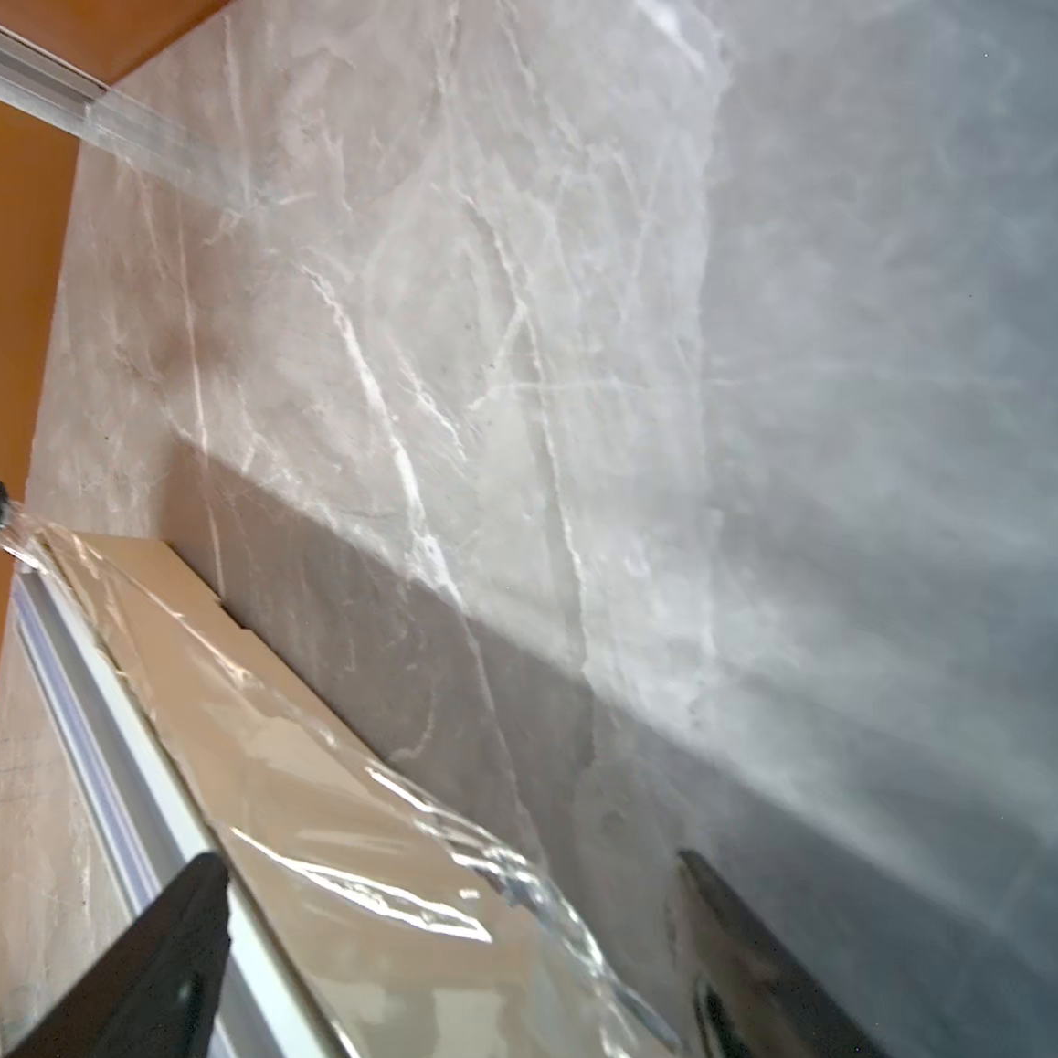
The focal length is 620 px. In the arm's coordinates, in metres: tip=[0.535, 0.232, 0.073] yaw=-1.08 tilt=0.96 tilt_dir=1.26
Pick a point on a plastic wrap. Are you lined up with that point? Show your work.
Plastic wrap: at (440, 949)
Going straight down, the gripper lands at: (629, 817)
Error right in the picture ≈ -0.034 m
Error up in the picture ≈ -0.028 m
Picture right, in the arm's axes = (cos(yaw), sin(yaw)) = (cos(-1.08), sin(-1.08)) = (0.471, -0.882)
Picture up, in the arm's axes = (-sin(yaw), cos(yaw)) = (0.882, 0.471)
Move = error right × picture right + error up × picture up = -0.034 × (0.471, -0.882) + (-0.028) × (0.882, 0.471) = (-0.041, 0.017) m
Target = tip + move = (0.535, 0.232) + (-0.041, 0.017) = (0.494, 0.249) m
Distance to move = √((-0.041)² + 0.017²) = 0.044 m
Lined up (within 0.02 m)? 0.044 ≥ 0.02, so no
